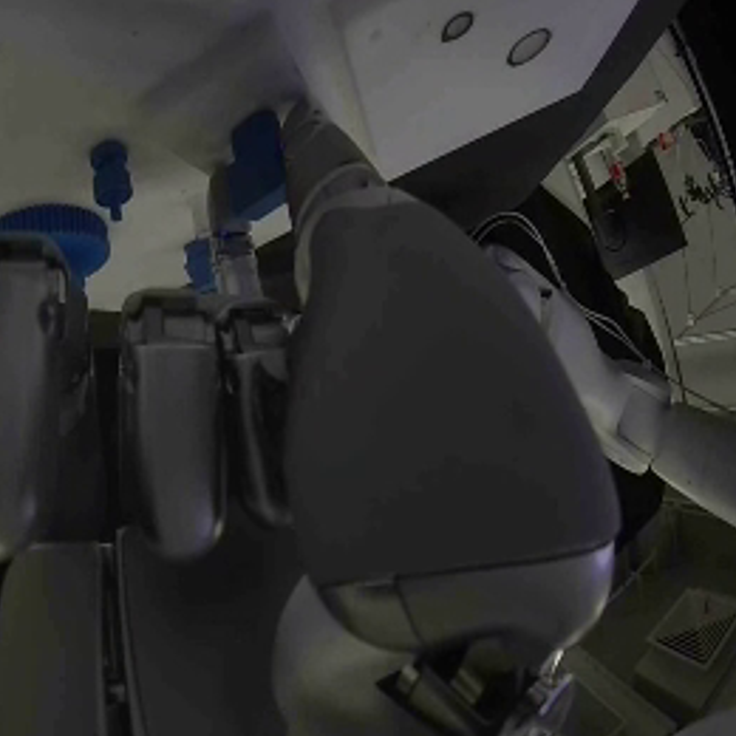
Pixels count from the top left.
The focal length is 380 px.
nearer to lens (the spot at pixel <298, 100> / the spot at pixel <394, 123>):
spot at pixel <298, 100>
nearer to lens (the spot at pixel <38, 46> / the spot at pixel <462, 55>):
spot at pixel <38, 46>
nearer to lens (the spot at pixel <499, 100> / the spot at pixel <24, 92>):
spot at pixel <24, 92>
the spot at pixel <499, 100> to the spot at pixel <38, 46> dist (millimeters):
212
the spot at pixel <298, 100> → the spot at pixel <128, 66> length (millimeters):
57
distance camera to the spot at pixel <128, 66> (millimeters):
75
